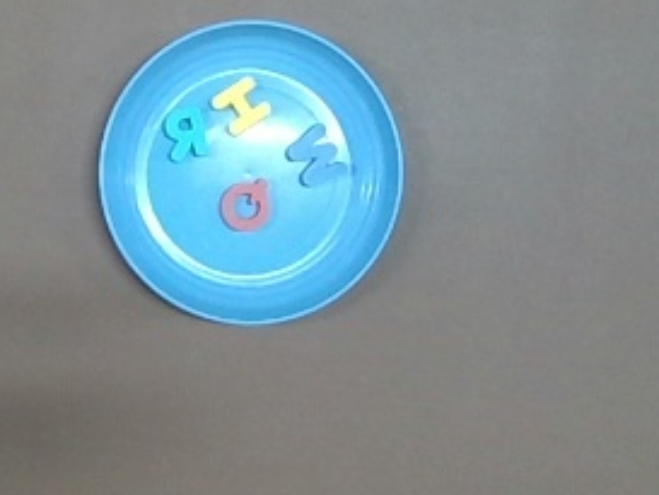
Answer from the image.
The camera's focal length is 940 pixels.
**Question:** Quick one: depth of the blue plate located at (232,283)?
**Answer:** 24.7 inches

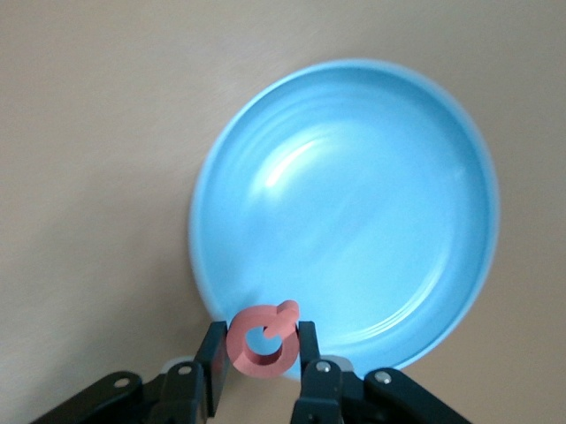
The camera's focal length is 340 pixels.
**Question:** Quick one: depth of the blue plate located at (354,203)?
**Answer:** 9.0 inches

